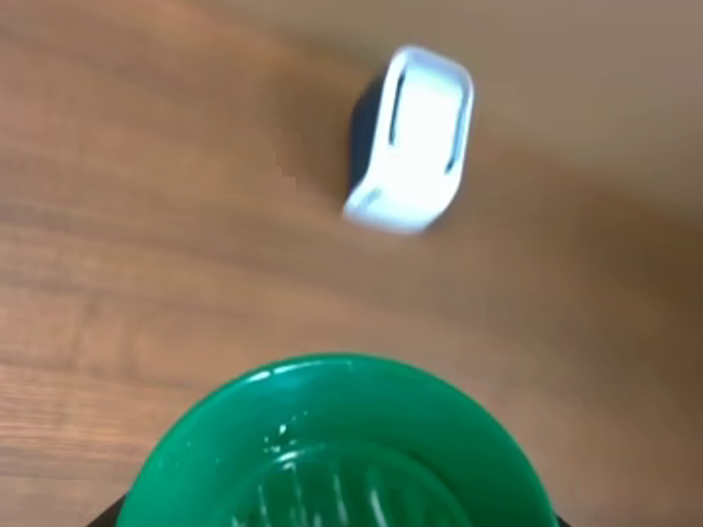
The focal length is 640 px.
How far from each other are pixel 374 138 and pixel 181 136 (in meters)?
0.158

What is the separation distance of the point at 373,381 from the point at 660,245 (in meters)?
0.847

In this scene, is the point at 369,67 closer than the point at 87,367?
No

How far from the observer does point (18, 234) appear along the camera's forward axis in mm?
424

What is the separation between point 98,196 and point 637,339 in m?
0.601

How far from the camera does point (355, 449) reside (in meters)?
0.082

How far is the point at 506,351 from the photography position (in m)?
0.625

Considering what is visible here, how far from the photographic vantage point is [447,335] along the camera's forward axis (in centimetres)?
59.1

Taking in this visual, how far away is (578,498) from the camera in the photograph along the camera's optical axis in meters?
0.608

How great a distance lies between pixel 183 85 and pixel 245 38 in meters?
0.088

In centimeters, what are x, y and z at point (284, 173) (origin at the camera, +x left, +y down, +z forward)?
(5.8, -7.8, 55.8)

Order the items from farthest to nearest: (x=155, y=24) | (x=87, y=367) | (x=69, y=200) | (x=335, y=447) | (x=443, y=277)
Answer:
(x=443, y=277)
(x=155, y=24)
(x=69, y=200)
(x=87, y=367)
(x=335, y=447)

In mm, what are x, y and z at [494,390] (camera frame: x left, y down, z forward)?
(-134, 120, 599)

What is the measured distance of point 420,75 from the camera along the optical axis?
553 millimetres

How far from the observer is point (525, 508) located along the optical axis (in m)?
0.074

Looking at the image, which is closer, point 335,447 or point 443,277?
point 335,447

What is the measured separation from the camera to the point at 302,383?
0.260 feet

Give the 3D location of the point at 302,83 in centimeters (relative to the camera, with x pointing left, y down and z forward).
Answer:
(4.6, -16.8, 60.2)

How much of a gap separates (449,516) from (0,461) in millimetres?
380

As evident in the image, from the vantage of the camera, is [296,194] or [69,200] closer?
[69,200]

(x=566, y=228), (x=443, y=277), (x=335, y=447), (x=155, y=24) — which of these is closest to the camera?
(x=335, y=447)

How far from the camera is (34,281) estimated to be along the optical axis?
419 millimetres

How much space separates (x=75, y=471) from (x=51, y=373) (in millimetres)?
65
